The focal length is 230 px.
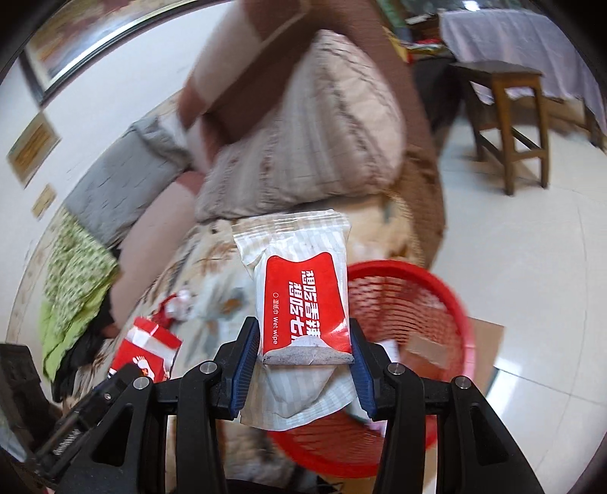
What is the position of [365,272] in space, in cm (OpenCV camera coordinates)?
(7.1, 1.1, 24.4)

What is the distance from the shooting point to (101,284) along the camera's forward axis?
65.1 centimetres

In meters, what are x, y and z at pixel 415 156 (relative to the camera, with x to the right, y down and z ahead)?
(0.210, -0.190, 0.351)

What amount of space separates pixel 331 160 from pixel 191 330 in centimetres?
37.3

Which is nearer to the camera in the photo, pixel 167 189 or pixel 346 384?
pixel 346 384

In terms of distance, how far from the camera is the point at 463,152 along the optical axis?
0.89 metres

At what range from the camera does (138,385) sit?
5.9cm

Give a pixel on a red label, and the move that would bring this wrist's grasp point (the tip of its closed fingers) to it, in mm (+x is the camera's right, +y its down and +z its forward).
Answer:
[304,296], offset (1, -20, -17)

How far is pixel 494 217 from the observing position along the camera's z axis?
1.969ft

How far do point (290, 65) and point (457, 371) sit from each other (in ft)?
2.04

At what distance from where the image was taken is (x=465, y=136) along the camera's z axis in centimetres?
95.9

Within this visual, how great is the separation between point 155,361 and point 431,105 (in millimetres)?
1418

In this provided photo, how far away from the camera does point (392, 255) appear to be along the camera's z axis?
12.91 inches

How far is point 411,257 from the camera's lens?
367mm

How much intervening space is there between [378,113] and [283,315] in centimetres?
32.1

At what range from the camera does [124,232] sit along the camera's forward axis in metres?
0.77

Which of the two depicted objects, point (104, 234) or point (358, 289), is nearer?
point (358, 289)

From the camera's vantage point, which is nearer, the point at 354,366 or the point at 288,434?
the point at 354,366
